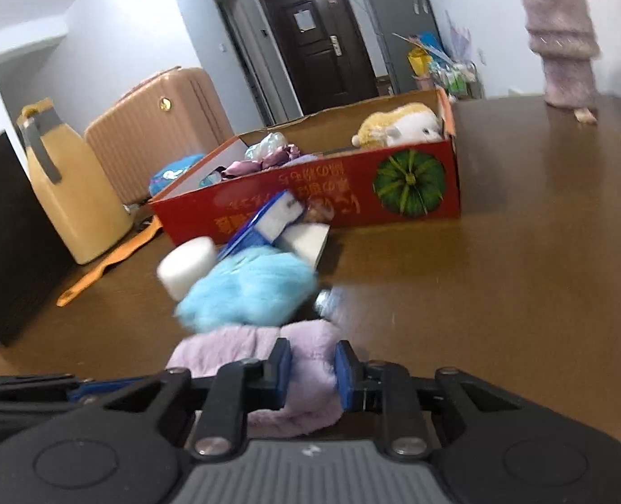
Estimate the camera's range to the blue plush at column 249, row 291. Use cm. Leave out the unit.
20.1
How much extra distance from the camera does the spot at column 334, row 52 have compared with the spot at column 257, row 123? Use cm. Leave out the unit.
64.8
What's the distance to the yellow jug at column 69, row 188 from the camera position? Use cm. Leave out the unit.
45.4
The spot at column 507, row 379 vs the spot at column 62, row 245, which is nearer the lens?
spot at column 507, row 379
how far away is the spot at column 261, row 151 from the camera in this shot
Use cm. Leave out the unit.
46.5
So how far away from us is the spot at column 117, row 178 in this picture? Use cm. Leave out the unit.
66.5
